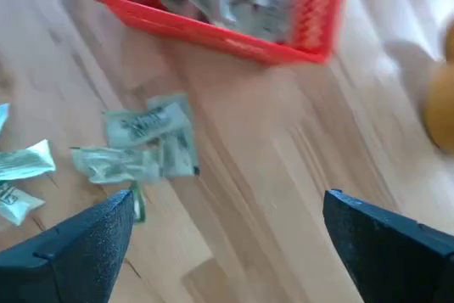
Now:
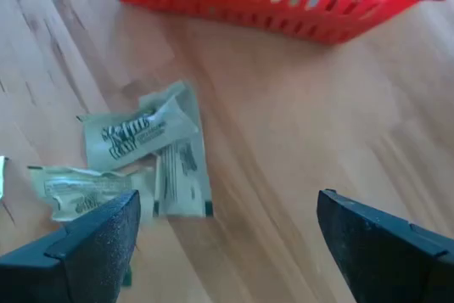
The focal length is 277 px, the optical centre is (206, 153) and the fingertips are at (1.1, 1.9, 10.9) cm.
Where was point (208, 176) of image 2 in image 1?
[196, 151]
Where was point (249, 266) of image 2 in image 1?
[220, 206]
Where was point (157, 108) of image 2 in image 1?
[162, 108]
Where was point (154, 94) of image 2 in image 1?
[158, 97]
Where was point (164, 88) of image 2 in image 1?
[164, 93]
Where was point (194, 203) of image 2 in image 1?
[186, 167]
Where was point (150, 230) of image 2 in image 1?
[157, 186]
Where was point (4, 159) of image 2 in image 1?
[47, 141]
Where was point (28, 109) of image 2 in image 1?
[59, 104]
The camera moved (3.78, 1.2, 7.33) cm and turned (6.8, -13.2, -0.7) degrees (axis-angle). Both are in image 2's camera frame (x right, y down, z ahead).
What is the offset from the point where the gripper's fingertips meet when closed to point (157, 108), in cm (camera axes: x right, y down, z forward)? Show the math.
Same point in image 1: (162, 108)
Lens distortion: small
Corrected for the turn = (162, 108) rotated by (-6.8, 13.2, 0.7) degrees = (227, 142)
Shift in x = 227 - 157 = 70 px
Pixels from centre = 227 - 206 = 21 px
Depth = (focal length × move right - pixels from centre × move ahead) / shift = (277 × 3.78 - 21 × 7.33) / 70 = (1047.06 - 153.93) / 70 = 893.13 / 70 = 12.8 cm
Right of the camera = (x - centre x) × depth / focal length = (157 - 206) × 12.8 / 277 = -2.3 cm
Down from the camera = (y - centre y) × depth / focal length = (108 - 153) × 12.8 / 277 = -2.1 cm
Offset = (right, down, depth) - fingertips = (-2.3, -2.1, 12.8) - (1.1, 1.9, 10.9) = (-3.4, -4.0, 1.9) cm
Between the fingers? no
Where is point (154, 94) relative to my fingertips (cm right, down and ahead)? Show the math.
Same point in image 1: (158, 97)
Lens distortion: small
Corrected for the turn = (158, 97) rotated by (-6.8, 13.2, 0.7) degrees = (223, 131)
Shift in x = 223 - 154 = 69 px
Pixels from centre = 223 - 206 = 17 px
Depth = (focal length × move right - pixels from centre × move ahead) / shift = (277 × 3.78 - 17 × 7.33) / 69 = (1047.06 - 124.61) / 69 = 922.45 / 69 = 13.4 cm
Right of the camera = (x - centre x) × depth / focal length = (154 - 206) × 13.4 / 277 = -2.5 cm
Down from the camera = (y - centre y) × depth / focal length = (94 - 153) × 13.4 / 277 = -2.9 cm
Offset = (right, down, depth) - fingertips = (-2.5, -2.9, 13.4) - (1.1, 1.9, 10.9) = (-3.6, -4.8, 2.5) cm
Between the fingers? no
